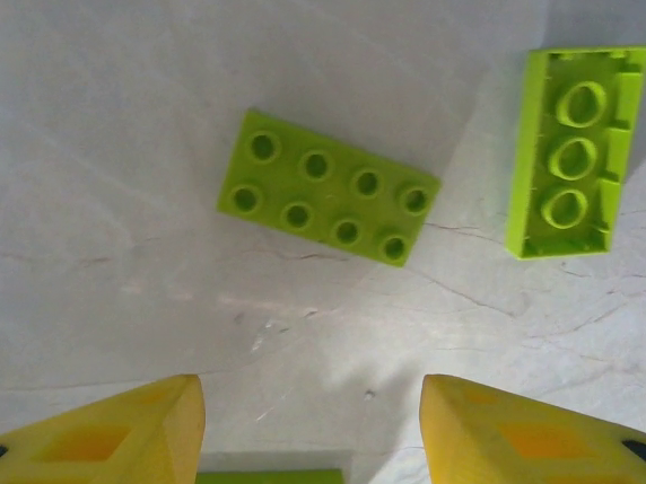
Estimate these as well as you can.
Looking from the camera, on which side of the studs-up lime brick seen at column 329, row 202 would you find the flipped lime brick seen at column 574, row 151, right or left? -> right
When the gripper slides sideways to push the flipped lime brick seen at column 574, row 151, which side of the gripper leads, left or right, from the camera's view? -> right
